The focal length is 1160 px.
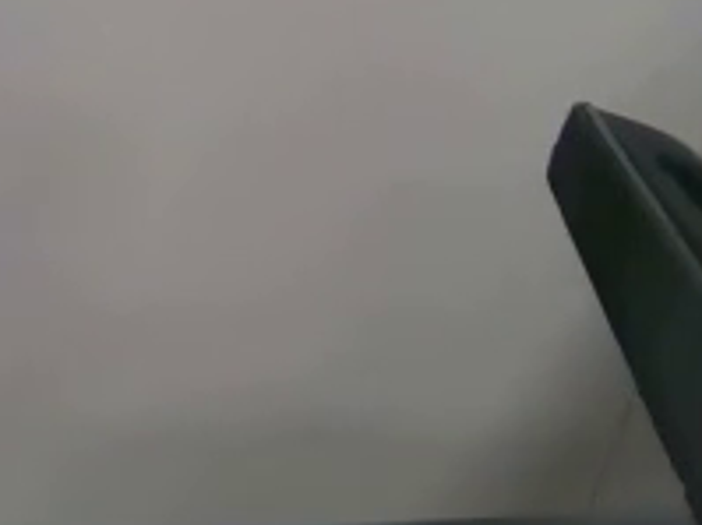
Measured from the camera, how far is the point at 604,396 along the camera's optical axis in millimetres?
770

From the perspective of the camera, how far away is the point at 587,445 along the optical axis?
2.617 feet

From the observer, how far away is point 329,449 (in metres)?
0.750

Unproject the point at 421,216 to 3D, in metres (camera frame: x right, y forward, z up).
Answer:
(0.032, 0.644, 0.025)

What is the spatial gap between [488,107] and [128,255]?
0.198m

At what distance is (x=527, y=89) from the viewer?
1.995ft

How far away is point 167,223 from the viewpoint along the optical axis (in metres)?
0.606

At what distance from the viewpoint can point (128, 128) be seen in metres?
0.564

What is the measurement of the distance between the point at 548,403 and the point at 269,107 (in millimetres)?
292

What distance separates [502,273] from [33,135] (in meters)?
0.276

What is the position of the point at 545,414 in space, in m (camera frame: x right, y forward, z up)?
(0.111, 0.769, -0.092)

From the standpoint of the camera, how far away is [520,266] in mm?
684

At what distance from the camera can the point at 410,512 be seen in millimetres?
804

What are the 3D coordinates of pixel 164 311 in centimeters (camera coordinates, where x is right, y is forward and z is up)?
(-10.6, 64.6, -2.8)

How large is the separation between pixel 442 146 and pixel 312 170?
6.7cm

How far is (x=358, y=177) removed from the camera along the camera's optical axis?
618 mm

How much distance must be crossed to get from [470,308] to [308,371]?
0.324 ft
